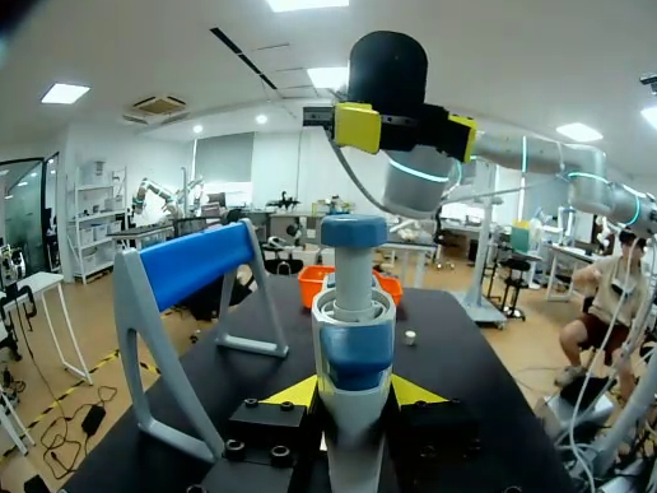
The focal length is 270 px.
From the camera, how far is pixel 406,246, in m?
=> 1.995 m
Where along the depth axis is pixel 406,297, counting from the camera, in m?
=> 0.868 m
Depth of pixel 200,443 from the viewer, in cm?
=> 26.1 cm
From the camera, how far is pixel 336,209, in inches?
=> 170.9 in
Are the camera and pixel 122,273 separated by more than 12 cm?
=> yes
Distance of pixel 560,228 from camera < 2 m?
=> no
